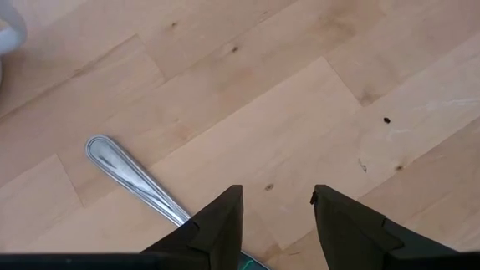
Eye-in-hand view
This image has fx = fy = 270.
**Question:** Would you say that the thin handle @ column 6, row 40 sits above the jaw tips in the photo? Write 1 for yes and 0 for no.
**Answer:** 1.

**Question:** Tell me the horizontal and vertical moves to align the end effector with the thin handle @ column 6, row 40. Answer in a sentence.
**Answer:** To aim the arm at the thin handle @ column 6, row 40, jog it 0.180 m left and 0.065 m up.

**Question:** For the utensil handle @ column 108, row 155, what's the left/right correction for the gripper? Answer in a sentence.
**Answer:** Relative to the jaws, the side-to-side position of the utensil handle @ column 108, row 155 is 0.111 m left.

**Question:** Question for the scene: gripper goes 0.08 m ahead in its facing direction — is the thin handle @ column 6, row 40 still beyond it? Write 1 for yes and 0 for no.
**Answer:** 1

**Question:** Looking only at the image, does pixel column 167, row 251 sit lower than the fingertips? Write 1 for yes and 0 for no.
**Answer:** 1.

